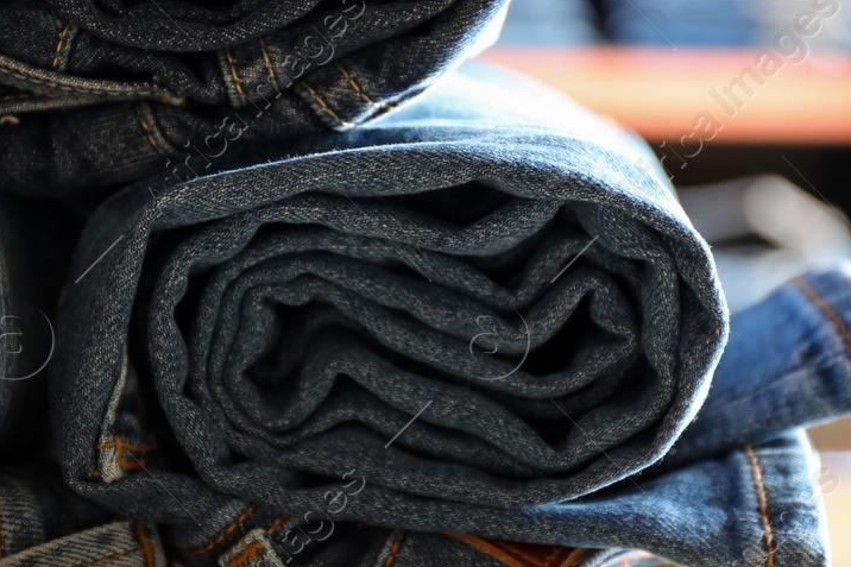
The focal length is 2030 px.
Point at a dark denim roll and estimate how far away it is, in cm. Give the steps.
Pixel: (390, 319)
Edge pixels: (52, 376), (708, 268)
Apparent size = √((708 − 52)² + (376 − 268)²) = 665 px
Real size ≈ 13.1 cm
Distance = focal length × real size / apparent size = 2030 × 13.1 / 665 = 40.0 cm
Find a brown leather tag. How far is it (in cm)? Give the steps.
Pixel: (528, 556)
Edge pixels: (451, 536), (574, 566)
Apparent size = √((574 − 451)² + (566 − 536)²) = 127 px
Real size ≈ 2.6 cm
Distance = focal length × real size / apparent size = 2030 × 2.6 / 127 = 41.6 cm
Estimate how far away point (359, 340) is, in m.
0.409
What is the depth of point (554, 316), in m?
0.396
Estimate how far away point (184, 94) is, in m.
0.406
